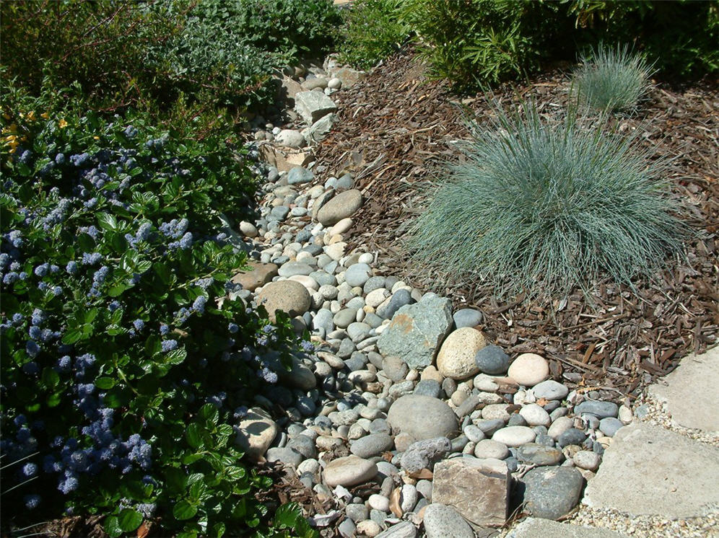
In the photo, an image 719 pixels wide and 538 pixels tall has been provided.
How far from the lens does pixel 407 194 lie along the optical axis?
4473 mm

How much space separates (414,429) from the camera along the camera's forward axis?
3.16 meters

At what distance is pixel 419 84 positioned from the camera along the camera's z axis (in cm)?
552

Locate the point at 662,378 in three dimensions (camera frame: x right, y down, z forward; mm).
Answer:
(1473, 535, 3301)

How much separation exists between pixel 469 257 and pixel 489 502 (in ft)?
4.94

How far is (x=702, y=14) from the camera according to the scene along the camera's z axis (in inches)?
184

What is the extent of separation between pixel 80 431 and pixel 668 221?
313 cm

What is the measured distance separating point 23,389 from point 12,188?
1440 millimetres

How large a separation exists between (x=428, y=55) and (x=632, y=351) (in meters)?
2.98

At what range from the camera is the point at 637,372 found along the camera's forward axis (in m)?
3.33

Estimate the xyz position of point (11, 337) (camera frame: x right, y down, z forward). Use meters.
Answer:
(-1.19, 0.24, 2.32)

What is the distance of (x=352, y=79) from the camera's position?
6355 millimetres

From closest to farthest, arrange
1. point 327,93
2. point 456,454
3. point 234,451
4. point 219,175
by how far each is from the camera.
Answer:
point 234,451, point 456,454, point 219,175, point 327,93

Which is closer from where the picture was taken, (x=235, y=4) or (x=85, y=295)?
(x=85, y=295)

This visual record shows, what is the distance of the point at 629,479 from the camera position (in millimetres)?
2805

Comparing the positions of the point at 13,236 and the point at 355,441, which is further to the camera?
the point at 355,441

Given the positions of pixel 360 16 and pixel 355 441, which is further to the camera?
pixel 360 16

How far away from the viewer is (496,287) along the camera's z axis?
376cm

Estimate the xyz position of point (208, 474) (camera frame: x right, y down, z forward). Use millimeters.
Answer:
(-539, 735, 2420)

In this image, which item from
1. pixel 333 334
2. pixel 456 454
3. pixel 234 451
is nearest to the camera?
pixel 234 451

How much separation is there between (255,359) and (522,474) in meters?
1.28

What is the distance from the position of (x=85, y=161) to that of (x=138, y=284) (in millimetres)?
1425

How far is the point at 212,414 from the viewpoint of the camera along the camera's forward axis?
2533mm
